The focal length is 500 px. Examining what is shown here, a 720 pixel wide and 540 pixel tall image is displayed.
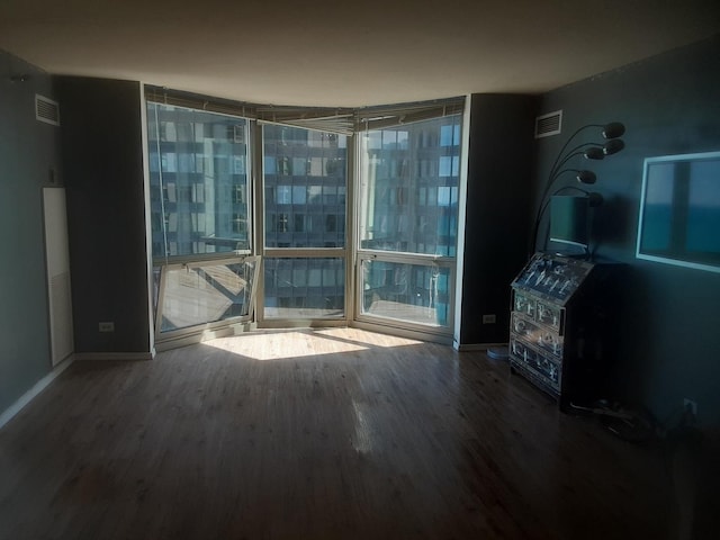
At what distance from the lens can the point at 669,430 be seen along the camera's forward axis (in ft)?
10.4

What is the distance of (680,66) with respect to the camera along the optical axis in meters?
3.12

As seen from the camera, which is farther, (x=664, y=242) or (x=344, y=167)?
(x=344, y=167)

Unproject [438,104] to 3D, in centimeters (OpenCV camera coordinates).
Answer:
(78, -165, 502)

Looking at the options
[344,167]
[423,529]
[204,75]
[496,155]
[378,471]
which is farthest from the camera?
[344,167]

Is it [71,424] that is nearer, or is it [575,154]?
[71,424]

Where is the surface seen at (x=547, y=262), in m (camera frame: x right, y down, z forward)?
(1.53, -0.06, 4.11)

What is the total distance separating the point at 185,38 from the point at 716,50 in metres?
3.10

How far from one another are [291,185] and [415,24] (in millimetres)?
3129

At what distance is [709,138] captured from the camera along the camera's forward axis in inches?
114

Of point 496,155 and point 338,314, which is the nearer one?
point 496,155

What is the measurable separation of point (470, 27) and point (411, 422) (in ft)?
8.14

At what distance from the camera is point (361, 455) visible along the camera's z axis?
2.98 metres

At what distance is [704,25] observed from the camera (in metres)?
2.73

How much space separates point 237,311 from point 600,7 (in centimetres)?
442

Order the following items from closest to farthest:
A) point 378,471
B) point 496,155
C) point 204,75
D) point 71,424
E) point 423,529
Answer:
point 423,529 → point 378,471 → point 71,424 → point 204,75 → point 496,155

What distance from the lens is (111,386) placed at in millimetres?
3957

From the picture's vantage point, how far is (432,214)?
5.29 m

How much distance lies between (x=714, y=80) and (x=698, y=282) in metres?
1.16

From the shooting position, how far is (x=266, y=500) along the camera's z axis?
2.53 metres

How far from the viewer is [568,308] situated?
351cm

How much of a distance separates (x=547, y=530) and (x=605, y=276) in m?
1.88

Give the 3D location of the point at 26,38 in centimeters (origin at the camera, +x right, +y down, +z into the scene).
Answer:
(-204, -141, 308)
